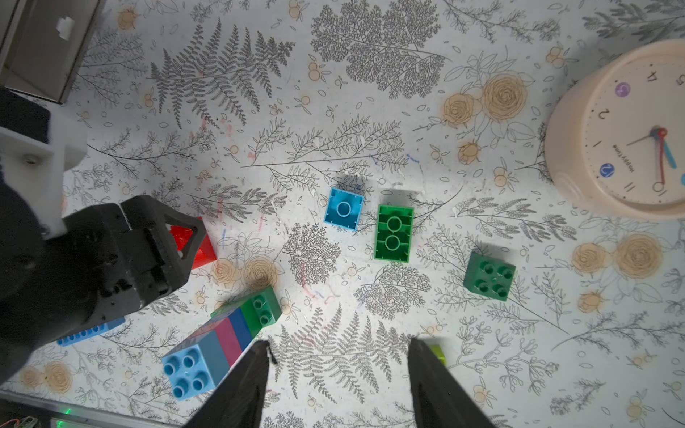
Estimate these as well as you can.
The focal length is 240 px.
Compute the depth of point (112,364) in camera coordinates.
Roughly 28.3 centimetres from the viewpoint.
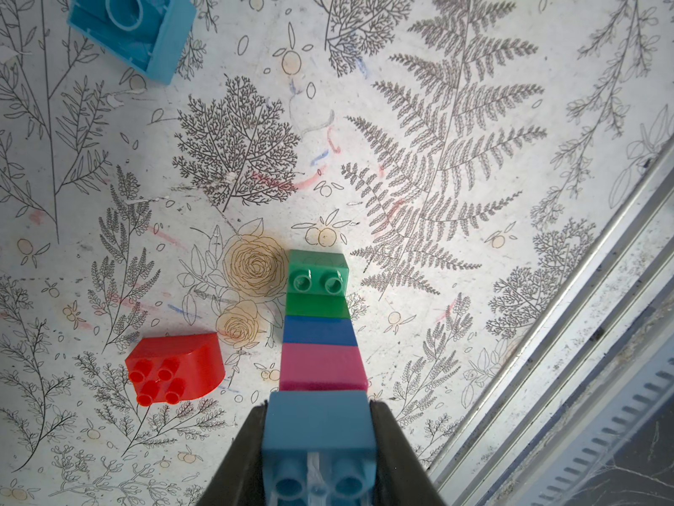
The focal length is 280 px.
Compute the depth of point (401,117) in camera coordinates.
Roughly 14.4 centimetres from the viewpoint.
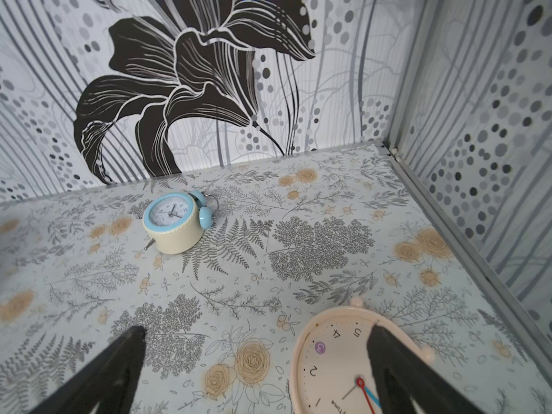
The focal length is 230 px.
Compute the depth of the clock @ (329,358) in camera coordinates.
Roughly 22.7 centimetres from the viewpoint.
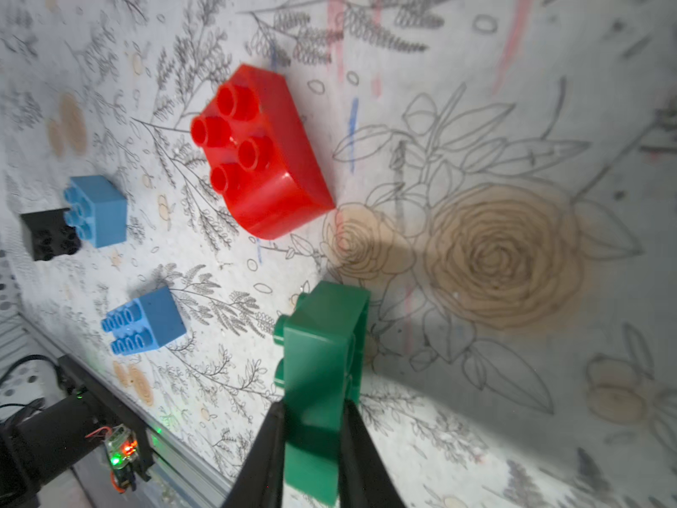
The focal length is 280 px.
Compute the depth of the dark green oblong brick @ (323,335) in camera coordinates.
Roughly 7.8 centimetres from the viewpoint.
